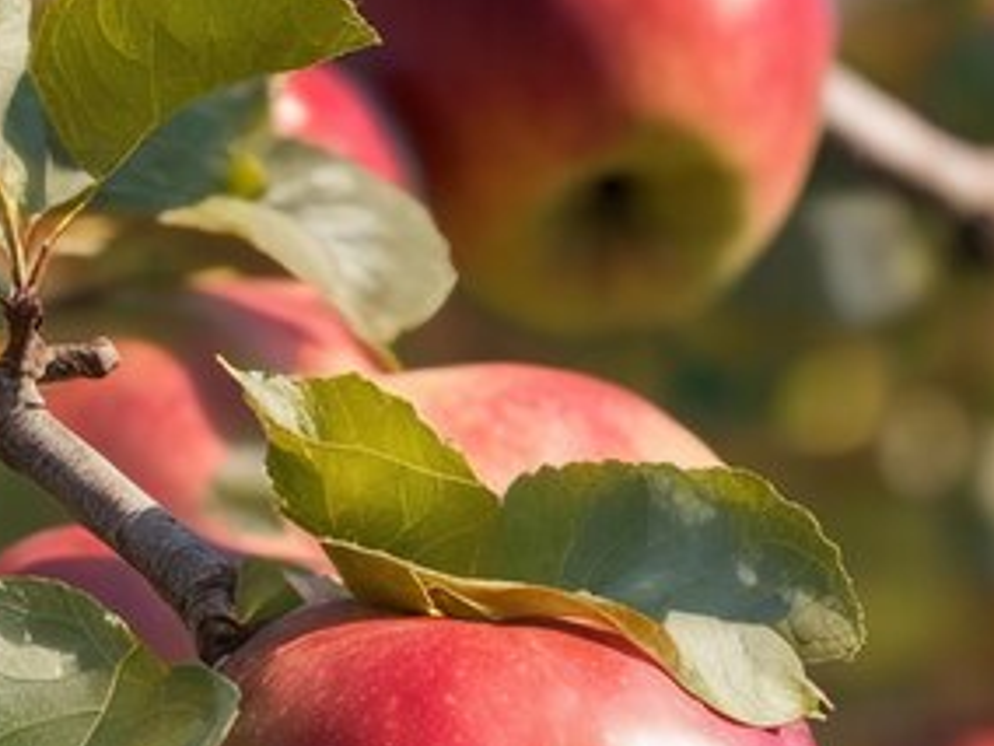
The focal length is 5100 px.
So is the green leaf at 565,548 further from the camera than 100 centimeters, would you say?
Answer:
No
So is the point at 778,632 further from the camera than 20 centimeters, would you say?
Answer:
Yes
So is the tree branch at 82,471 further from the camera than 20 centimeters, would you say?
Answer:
Yes
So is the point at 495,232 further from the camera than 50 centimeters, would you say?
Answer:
Yes
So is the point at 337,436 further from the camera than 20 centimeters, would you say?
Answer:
Yes
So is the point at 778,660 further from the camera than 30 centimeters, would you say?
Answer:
Yes
